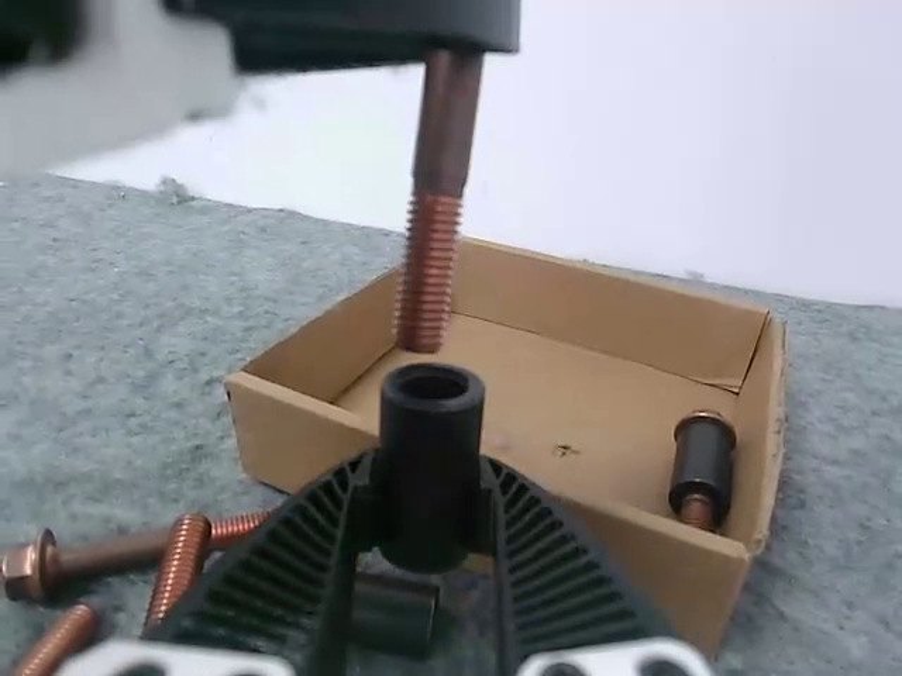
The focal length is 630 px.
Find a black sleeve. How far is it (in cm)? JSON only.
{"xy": [431, 452], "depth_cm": 10.6}
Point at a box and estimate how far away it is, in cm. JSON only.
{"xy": [622, 535], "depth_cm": 15.1}
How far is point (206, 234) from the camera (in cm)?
42.9
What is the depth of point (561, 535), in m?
0.10
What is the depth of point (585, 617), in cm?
8.2
